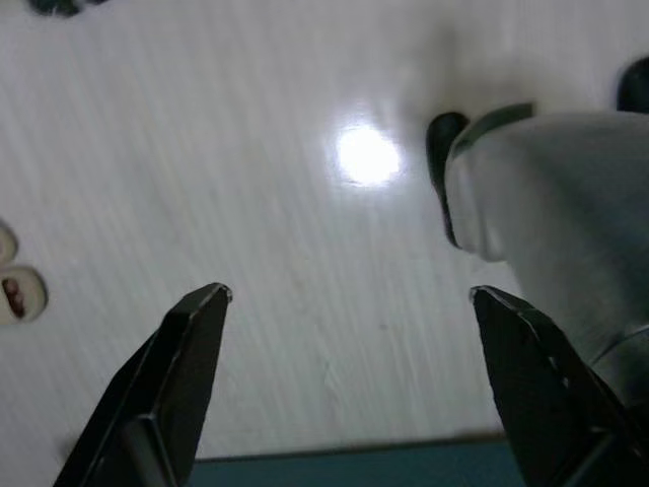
range to point (332, 58) (inches): 21.2
Euclidean distance point (570, 438) to point (157, 98) (inches): 24.6
Euclidean point (323, 141)–point (516, 362) (inches): 20.5
point (332, 58) to point (510, 369) dist (inches): 20.7
depth of point (323, 141) (inches): 22.7
estimated depth of point (510, 369) (inches): 3.5
point (157, 98) depth value (inches): 22.7
